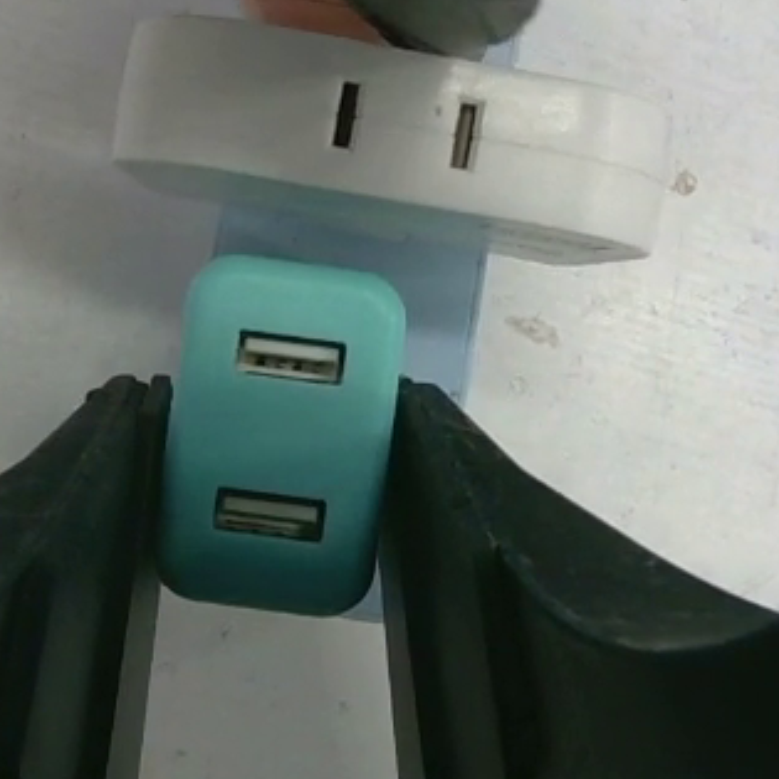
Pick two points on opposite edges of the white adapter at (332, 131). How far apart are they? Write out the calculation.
True span ≈ 6.8 cm
Endpoints: (121, 94), (664, 190)
Span in the image = √((664 − 121)² + (190 − 94)²) = 551 px
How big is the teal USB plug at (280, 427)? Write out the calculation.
True span ≈ 4.2 cm
Endpoints: (255, 607), (303, 264)
Span in the image = √((303 − 255)² + (607 − 264)²) = 346 px
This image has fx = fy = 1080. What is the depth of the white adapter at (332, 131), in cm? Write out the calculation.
Distance = focal length × true span / span in the image = 1080 × 6.8 / 551 = 13.3 cm
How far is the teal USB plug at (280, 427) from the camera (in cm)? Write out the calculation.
Distance = focal length × true span / span in the image = 1080 × 4.2 / 346 = 13.1 cm
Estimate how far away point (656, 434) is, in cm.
21.3
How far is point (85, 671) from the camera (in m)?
0.096
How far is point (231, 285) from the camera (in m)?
0.127
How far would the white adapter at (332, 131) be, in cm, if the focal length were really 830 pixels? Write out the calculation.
Distance = focal length × true span / span in the image = 830 × 6.8 / 551 = 10.2 cm
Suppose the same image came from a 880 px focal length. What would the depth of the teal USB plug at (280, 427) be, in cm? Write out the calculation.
Distance = focal length × true span / span in the image = 880 × 4.2 / 346 = 10.7 cm
